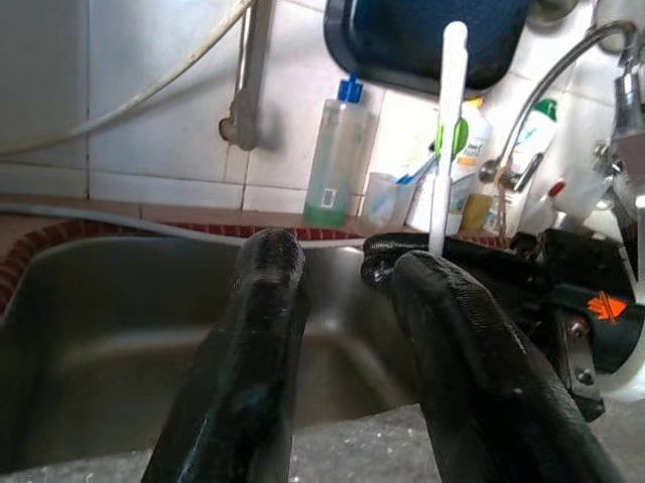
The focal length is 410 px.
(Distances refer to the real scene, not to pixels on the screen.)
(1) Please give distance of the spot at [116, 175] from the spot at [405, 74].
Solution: 15.8 in
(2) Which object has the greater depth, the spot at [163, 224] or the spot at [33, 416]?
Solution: the spot at [163, 224]
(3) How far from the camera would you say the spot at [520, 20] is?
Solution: 21.9 in
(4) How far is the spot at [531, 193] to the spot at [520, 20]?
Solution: 12.0 in
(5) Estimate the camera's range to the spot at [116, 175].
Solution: 19.6 in
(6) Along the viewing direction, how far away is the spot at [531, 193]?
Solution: 29.0 in
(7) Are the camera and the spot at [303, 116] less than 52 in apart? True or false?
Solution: true
